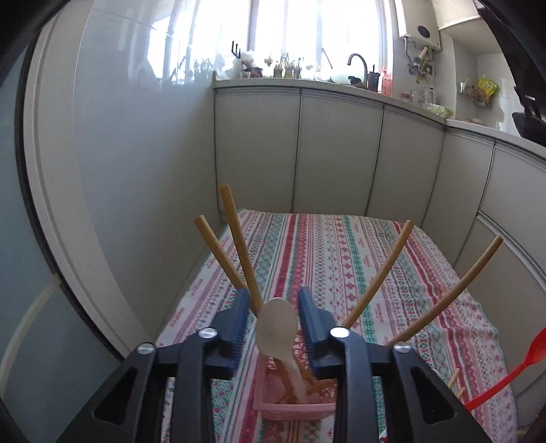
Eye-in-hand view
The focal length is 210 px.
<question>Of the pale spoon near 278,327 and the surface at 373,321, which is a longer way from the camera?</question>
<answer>surface at 373,321</answer>
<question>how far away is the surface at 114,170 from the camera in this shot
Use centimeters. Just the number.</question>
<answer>34.8</answer>
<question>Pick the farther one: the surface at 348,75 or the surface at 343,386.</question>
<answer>surface at 348,75</answer>
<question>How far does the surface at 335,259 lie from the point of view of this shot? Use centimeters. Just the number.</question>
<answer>42.9</answer>
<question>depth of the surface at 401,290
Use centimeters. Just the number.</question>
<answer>35.0</answer>
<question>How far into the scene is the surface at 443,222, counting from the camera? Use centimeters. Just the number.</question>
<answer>85.0</answer>
